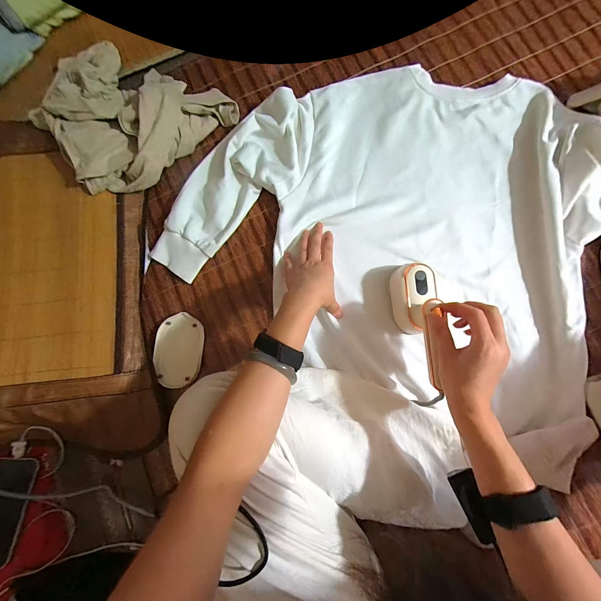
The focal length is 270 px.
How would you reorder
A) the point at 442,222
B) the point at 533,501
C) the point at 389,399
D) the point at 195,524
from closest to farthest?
the point at 195,524
the point at 533,501
the point at 389,399
the point at 442,222

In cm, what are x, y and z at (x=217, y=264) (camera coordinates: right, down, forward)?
(-15.5, -6.8, 51.3)

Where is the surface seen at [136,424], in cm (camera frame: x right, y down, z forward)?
(-28.0, 21.3, 46.7)

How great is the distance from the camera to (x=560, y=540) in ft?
0.827

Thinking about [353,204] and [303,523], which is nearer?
[303,523]

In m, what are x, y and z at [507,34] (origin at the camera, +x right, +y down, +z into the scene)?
(0.398, -0.511, 0.525)

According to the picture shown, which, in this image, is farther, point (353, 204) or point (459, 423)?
point (353, 204)

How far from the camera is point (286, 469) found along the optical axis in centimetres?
34.3

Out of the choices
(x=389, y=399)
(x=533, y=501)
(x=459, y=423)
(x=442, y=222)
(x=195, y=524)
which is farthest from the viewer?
(x=442, y=222)

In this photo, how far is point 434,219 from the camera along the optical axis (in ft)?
1.605

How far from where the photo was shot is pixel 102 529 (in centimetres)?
45.0

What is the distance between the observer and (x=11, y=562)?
16.83 inches

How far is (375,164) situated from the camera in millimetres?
517

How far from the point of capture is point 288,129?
0.507 metres

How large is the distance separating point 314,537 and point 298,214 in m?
0.475

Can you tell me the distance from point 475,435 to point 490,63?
66.6cm

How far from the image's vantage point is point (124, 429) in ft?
1.516

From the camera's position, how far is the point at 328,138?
515 mm

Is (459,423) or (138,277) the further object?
(138,277)

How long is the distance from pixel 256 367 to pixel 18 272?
0.472 meters

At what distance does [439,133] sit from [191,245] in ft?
1.655

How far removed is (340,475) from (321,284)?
25.4 centimetres

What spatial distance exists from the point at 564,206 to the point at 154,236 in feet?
2.366
